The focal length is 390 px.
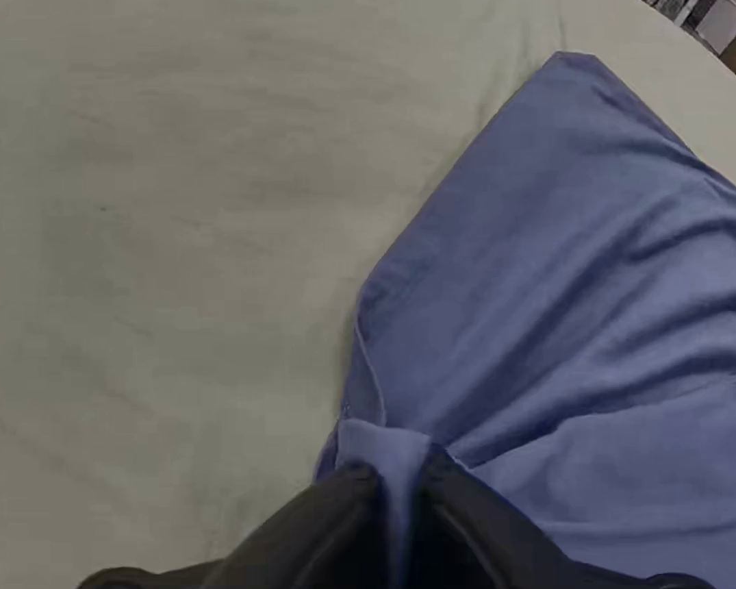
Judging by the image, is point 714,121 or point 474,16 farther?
point 714,121

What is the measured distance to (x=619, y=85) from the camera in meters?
0.289

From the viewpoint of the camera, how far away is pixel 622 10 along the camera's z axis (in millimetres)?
504

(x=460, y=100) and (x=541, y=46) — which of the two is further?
(x=541, y=46)

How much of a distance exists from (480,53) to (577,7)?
34.9cm

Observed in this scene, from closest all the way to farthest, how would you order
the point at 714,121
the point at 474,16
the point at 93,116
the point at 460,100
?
the point at 93,116
the point at 460,100
the point at 474,16
the point at 714,121

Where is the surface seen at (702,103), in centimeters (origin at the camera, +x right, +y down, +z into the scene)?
(51.4, -29.6, 40.0)

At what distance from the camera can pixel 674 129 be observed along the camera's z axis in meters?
0.317

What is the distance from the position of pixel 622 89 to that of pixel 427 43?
0.660ft

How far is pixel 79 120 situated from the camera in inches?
7.15

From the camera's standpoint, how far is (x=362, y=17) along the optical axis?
0.875 feet

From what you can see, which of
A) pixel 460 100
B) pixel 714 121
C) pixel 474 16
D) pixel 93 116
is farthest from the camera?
pixel 714 121

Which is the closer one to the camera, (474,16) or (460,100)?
(460,100)

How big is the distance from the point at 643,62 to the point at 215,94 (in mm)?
553

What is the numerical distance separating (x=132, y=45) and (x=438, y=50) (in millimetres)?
234

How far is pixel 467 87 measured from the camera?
0.811ft

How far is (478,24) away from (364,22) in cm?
12.1

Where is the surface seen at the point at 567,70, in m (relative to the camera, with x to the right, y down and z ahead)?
(0.182, -0.208, 0.289)

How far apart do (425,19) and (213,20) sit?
0.180 m

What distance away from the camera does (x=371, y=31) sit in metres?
0.258

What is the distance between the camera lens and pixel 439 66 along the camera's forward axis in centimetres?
25.2

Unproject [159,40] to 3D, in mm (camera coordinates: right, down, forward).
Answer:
(-156, -180, 218)

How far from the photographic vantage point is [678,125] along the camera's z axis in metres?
0.324
